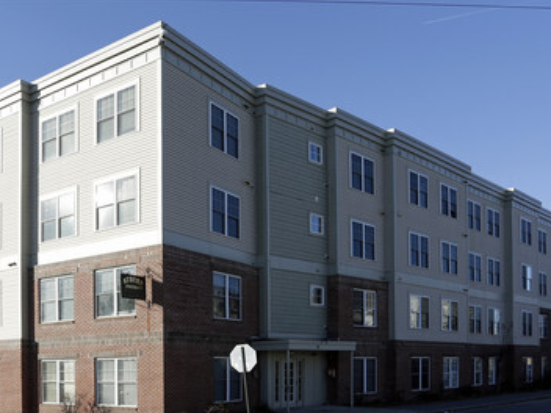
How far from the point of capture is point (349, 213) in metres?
32.7

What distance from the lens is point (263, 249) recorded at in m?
28.0

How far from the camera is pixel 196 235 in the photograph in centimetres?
2485

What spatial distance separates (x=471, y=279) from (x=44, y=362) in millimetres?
25743

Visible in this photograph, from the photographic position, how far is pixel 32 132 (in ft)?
93.5

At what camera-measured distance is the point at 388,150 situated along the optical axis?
3559 cm

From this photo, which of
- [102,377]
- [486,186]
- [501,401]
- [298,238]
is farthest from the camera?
[486,186]

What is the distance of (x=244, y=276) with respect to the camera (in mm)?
27222

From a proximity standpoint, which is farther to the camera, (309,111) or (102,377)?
(309,111)

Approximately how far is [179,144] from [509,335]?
29.8 m

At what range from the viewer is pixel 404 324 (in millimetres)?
35332

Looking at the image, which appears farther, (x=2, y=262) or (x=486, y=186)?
(x=486, y=186)

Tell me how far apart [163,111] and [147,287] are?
5.68m

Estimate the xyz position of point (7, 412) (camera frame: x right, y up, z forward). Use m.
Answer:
(-10.20, -7.83, 27.03)

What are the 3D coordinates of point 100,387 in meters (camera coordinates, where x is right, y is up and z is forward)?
(-5.94, -6.16, 24.54)

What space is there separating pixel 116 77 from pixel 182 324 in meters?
8.89

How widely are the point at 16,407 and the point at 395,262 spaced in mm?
17949

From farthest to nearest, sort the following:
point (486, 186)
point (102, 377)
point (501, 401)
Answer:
point (486, 186)
point (501, 401)
point (102, 377)

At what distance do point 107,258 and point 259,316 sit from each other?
20.9 ft

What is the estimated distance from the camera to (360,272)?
3285 centimetres

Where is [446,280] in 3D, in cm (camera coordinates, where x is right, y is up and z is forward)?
(893, -392, 3971)

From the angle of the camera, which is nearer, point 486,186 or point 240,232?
point 240,232

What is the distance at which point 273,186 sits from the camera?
28.7m
